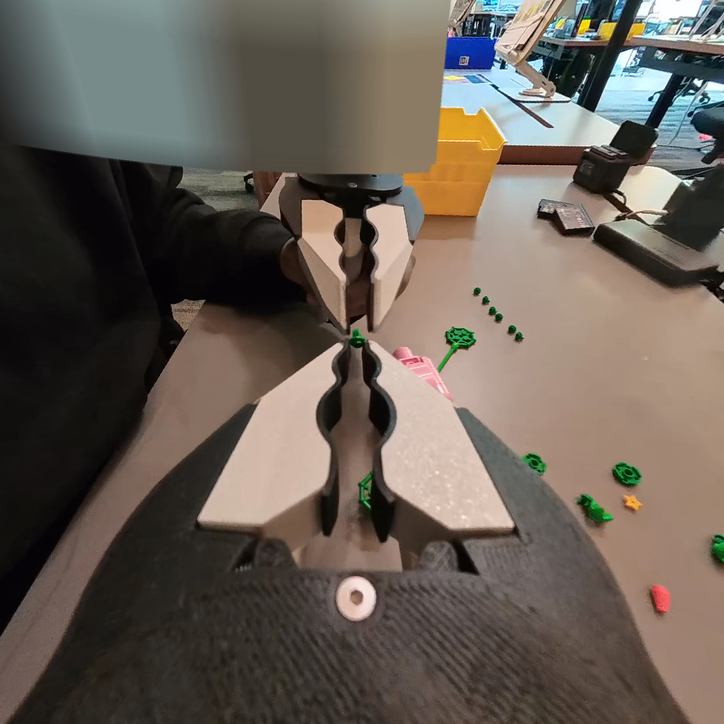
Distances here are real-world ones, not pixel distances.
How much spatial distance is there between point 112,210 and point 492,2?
6.92 m

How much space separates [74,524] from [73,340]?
0.13 metres

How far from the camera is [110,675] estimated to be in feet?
0.13

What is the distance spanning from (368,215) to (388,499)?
0.18 metres

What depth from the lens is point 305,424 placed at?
0.09m

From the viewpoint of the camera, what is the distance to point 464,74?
139.0cm

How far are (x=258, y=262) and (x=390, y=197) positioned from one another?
6.73 inches

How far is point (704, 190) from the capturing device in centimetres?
45.3

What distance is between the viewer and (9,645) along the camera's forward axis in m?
0.16

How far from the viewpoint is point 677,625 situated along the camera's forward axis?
6.80 inches

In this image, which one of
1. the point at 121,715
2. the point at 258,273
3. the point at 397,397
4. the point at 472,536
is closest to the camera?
the point at 121,715

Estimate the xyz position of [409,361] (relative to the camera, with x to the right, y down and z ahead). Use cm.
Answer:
(3.5, 0.0, 24.5)

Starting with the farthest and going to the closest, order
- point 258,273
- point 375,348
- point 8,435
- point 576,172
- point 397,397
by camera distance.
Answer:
point 576,172 → point 258,273 → point 8,435 → point 375,348 → point 397,397

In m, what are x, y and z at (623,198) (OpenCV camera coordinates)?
(0.428, -0.266, 0.550)

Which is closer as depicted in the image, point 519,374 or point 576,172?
point 519,374

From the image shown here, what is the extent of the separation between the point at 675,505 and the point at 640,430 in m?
0.06

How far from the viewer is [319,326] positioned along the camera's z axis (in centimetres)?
34.2

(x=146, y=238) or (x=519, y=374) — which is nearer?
(x=519, y=374)

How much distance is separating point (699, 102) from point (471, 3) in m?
3.90

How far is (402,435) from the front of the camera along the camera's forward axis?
0.277ft

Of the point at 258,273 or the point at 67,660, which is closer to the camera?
the point at 67,660

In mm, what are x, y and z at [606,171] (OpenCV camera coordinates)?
(407, -316, 562)

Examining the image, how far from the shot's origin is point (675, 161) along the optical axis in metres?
2.84
